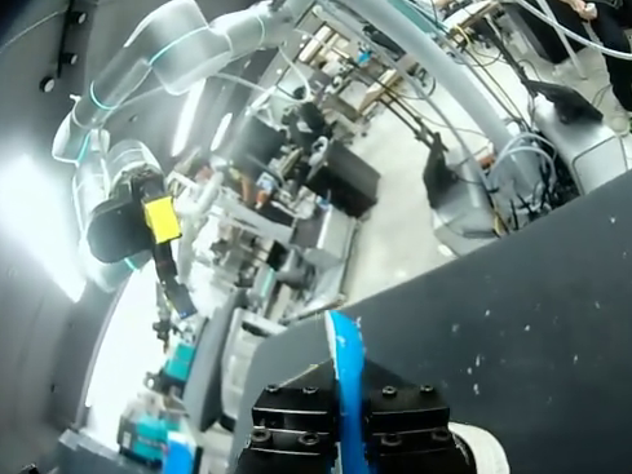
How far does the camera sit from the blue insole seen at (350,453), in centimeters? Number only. 7.2
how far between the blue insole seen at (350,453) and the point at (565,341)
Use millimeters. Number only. 146
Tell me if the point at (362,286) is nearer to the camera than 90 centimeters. nope
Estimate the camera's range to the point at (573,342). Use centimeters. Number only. 10.0
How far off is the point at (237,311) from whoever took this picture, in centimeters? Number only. 120.4
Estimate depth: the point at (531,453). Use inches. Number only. 3.2
